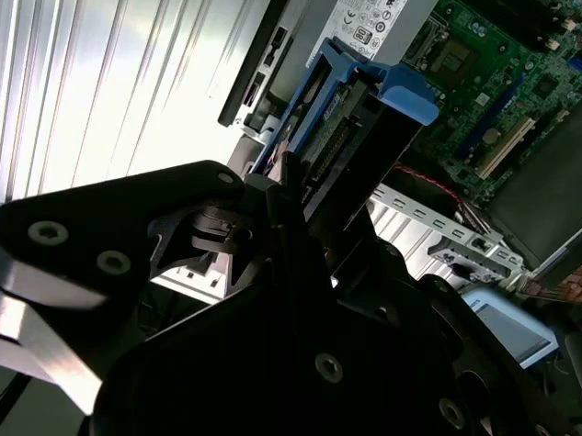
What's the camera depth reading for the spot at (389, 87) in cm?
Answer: 11.1 centimeters
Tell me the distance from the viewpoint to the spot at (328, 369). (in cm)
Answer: 6.9 centimeters
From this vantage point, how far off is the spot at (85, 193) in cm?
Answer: 8.0 centimeters
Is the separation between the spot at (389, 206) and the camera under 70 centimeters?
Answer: Yes
